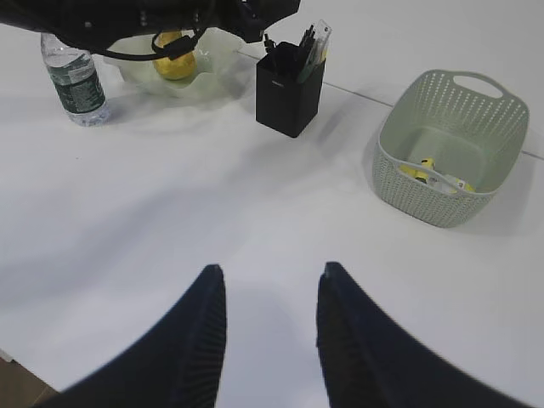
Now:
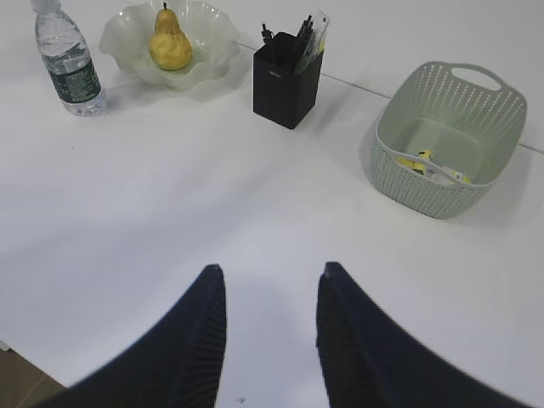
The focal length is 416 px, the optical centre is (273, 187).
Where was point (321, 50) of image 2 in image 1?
[323, 59]
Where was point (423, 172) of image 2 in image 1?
[426, 181]
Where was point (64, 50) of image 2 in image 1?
[69, 61]
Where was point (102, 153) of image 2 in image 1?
[106, 162]
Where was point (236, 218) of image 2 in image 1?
[239, 227]
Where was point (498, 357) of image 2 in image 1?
[503, 366]
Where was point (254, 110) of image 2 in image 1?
[257, 120]
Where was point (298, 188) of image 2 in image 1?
[301, 196]
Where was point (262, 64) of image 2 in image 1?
[264, 73]
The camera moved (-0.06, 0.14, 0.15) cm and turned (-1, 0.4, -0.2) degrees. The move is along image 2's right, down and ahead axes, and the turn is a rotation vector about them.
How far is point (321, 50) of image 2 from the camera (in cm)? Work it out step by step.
In image 1: (323, 59)
Lens distortion: small
With the camera's turn undone = (323, 59) rotated by (1, -0.4, 0.2) degrees = (321, 51)
Disparity in y = 51 - 50 = 1 px, too small to triangulate
Estimated depth ≈ 57.5 cm
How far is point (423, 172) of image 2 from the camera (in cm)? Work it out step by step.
In image 1: (426, 181)
Lens distortion: small
With the camera's turn undone = (426, 181) rotated by (1, -0.4, 0.2) degrees = (423, 174)
Disparity in y = 174 - 172 = 2 px, too small to triangulate
Estimated depth ≈ 53.7 cm
